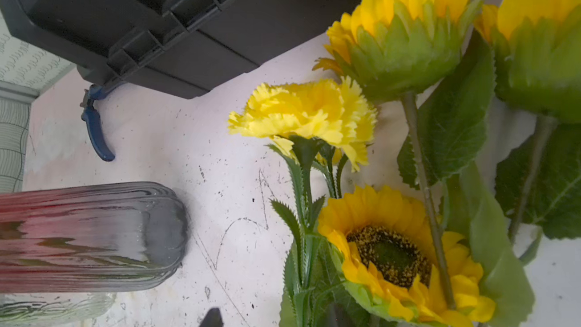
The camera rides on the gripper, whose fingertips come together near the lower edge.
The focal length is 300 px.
**Tell the distance of the fingers tips to the frilly yellow carnation at (305,116). Report lengths in millimetres.**
~74 mm

